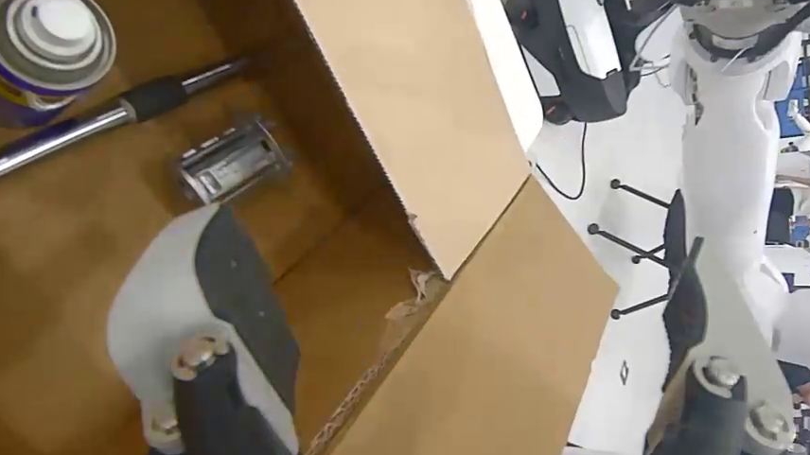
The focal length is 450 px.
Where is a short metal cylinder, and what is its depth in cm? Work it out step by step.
Location: (233, 170)
Opposite edges: (188, 188), (272, 135)
Apparent size = √((272 - 188)² + (188 - 135)²) = 99 px
Actual size ≈ 6.0 cm
Distance from the camera = focal length · actual size / apparent size = 450 · 6.0 / 99 = 27.3 cm
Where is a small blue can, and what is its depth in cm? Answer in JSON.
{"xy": [42, 50], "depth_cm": 17.8}
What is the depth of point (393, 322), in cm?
23.4
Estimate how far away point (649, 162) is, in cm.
322.6
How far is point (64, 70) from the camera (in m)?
0.19
